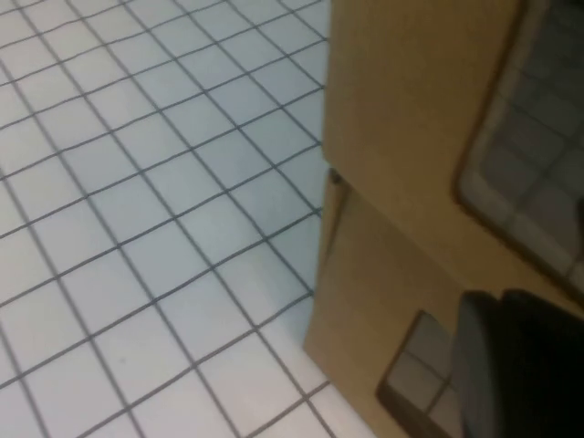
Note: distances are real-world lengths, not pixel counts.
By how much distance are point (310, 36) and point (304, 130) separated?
0.387 feet

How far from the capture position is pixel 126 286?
1.140 ft

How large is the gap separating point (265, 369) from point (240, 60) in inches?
11.01

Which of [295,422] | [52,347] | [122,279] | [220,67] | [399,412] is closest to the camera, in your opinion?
[399,412]

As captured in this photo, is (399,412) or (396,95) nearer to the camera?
(396,95)

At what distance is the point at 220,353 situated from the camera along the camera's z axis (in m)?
0.32

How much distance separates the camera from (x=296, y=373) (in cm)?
31.4

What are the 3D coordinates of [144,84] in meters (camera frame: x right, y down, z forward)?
(-0.116, -0.117, 0.459)

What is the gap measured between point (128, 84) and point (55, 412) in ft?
0.88

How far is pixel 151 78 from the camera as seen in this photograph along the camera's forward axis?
463 millimetres

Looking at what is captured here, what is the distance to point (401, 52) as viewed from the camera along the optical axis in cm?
13.1

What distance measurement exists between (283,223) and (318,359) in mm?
109

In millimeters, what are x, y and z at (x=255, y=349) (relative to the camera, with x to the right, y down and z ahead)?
(-17, 73, 323)

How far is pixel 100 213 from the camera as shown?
37.8 centimetres

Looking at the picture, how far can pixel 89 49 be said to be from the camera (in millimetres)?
478

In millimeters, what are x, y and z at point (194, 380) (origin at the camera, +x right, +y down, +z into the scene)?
(-51, 88, 312)

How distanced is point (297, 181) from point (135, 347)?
6.35 inches

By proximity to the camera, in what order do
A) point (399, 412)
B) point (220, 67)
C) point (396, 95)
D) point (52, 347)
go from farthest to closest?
point (220, 67), point (52, 347), point (399, 412), point (396, 95)

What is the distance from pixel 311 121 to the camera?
0.44 meters

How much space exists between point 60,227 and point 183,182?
0.287 feet

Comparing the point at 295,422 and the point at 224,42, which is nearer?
the point at 295,422

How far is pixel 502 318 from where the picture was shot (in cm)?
9.7
